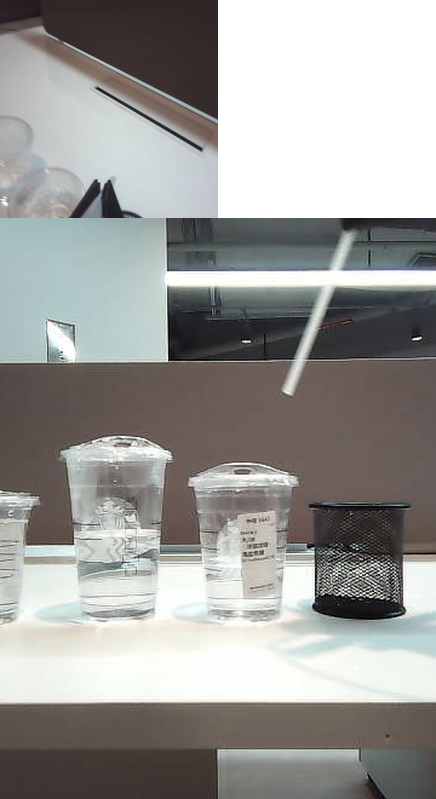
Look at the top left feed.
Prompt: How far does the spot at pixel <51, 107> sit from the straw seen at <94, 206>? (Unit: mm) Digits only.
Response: 527

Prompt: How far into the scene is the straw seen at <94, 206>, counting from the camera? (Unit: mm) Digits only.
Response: 83

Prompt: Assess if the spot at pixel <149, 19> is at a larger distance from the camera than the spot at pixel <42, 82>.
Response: no

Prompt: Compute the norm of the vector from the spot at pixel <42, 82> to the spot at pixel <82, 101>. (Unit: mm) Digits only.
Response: 152

